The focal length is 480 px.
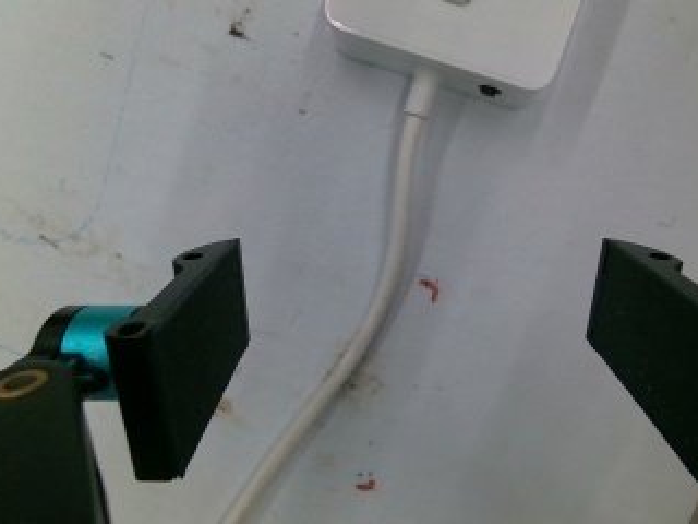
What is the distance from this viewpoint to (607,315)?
10.8 centimetres

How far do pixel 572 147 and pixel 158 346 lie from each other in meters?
0.18

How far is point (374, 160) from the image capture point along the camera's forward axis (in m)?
0.20

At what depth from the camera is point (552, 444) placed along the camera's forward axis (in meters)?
0.20

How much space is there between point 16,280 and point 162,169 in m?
0.09

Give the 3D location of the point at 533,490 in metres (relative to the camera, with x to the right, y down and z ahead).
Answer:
(0.084, 0.103, 0.209)

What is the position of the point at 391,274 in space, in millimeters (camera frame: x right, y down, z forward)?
(18, 5, 200)

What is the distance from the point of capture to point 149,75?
0.681 ft

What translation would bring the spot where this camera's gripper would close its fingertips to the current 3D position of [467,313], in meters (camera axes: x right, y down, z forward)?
(0.035, 0.015, 0.090)

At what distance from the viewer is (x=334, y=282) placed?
0.684 ft

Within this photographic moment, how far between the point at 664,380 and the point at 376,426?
0.486 feet

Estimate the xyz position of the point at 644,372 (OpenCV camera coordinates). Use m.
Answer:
(0.058, 0.022, 0.089)

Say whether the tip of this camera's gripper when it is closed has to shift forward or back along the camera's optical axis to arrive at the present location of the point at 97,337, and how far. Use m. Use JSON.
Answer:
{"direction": "back", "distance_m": 0.032}

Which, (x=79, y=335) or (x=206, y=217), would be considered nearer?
(x=79, y=335)

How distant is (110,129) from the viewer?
212mm

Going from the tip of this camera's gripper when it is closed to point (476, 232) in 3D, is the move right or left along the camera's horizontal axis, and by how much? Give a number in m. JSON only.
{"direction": "right", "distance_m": 0.038}

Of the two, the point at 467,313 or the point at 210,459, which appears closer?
the point at 467,313

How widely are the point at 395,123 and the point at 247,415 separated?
14.6cm

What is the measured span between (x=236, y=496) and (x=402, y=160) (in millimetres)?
171

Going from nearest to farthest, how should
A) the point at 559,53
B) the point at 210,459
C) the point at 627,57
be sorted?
the point at 559,53 → the point at 627,57 → the point at 210,459

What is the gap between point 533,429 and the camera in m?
0.21

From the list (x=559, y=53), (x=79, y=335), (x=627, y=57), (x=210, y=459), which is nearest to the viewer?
(x=79, y=335)

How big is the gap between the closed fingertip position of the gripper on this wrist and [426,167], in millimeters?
99

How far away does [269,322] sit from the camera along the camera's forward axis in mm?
214

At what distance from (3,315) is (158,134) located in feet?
0.37

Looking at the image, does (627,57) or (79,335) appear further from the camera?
(627,57)

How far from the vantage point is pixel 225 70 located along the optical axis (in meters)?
0.20
